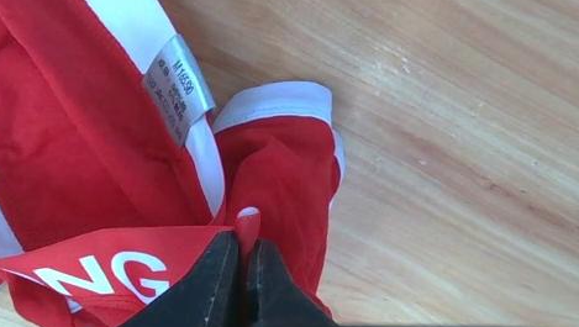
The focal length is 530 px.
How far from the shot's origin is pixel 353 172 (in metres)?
0.234

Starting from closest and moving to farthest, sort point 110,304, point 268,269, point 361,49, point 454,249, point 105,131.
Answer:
point 268,269 < point 110,304 < point 105,131 < point 361,49 < point 454,249

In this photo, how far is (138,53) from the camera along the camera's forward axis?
0.198 meters

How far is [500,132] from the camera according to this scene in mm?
233

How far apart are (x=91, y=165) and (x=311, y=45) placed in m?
0.100

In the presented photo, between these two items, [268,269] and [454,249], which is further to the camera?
[454,249]

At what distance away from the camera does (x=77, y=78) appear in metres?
0.189

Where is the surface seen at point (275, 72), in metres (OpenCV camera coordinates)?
(-0.006, -0.038, 0.221)

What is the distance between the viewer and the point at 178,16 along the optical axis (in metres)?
0.213

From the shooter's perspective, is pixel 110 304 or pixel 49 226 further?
pixel 49 226

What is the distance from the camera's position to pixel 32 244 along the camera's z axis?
0.610ft

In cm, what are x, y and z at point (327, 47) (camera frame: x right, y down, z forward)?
(1.5, -4.7, 22.0)

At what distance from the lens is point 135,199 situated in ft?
0.628

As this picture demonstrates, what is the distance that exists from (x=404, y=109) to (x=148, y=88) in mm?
106

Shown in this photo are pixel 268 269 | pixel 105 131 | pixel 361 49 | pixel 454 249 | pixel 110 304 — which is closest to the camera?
pixel 268 269

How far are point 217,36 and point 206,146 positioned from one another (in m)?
0.056

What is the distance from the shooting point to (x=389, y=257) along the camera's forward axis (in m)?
0.246

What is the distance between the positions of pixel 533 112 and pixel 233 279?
176 millimetres

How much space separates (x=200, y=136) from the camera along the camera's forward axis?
18.5 cm

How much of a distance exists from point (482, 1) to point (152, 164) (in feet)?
0.478

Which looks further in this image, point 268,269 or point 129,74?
point 129,74

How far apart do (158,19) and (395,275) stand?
154mm

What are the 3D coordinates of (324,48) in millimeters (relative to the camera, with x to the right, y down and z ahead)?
(14, -47, 220)
